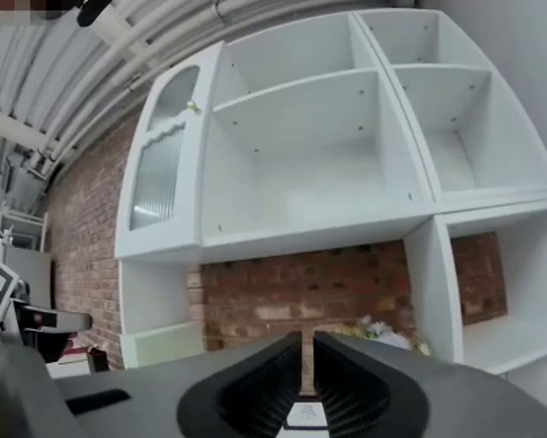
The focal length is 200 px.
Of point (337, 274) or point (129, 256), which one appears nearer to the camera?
point (129, 256)

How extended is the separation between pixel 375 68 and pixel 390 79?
0.152 feet

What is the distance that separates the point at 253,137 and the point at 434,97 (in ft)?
1.675

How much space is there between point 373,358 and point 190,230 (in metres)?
0.368

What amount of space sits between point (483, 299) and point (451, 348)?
0.421 metres

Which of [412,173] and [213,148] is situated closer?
[412,173]

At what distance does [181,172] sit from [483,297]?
0.896 metres

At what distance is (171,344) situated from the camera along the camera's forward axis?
1.561 ft

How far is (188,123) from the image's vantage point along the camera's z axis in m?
0.472

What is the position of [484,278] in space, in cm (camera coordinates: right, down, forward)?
(63.8, 16.8, 38.3)

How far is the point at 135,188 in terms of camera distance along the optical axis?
0.511m

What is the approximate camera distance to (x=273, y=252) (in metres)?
0.535

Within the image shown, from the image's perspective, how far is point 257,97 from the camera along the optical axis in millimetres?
441

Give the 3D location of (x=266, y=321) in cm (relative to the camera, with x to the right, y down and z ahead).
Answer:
(-3.0, 34.1, 61.2)

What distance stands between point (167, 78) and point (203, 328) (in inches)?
36.85

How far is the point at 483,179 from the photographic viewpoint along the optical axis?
37.4 cm

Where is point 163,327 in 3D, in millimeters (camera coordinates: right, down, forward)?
(-349, 319, 533)

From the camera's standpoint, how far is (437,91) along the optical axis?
356 mm

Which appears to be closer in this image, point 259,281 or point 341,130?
point 341,130

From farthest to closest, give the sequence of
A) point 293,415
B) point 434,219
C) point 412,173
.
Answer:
point 293,415
point 412,173
point 434,219

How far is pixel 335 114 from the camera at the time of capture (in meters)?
0.488

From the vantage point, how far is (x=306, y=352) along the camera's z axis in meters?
0.538

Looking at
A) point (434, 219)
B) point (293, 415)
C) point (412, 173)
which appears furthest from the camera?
point (293, 415)
